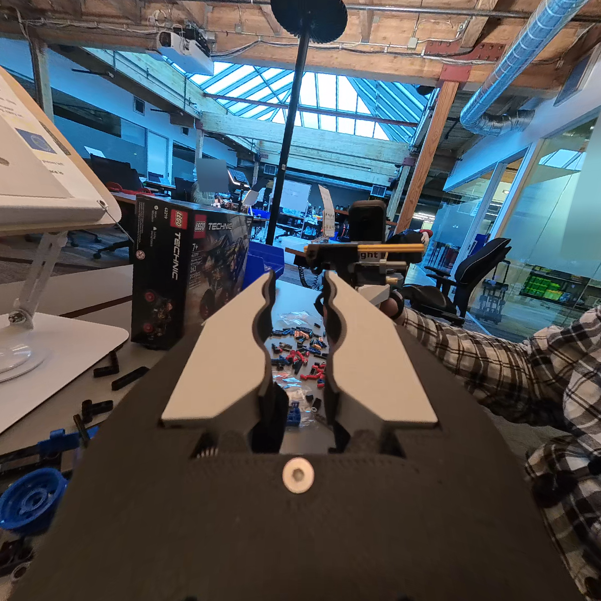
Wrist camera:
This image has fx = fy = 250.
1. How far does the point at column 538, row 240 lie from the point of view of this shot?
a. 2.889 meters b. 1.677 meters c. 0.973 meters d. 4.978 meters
a
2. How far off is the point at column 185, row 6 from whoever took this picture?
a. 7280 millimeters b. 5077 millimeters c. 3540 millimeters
c
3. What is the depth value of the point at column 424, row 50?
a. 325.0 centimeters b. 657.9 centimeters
a
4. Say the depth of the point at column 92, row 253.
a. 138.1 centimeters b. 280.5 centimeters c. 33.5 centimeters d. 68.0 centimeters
b
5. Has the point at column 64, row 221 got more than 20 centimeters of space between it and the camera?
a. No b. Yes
b
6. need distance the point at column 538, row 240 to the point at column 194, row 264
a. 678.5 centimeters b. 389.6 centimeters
b
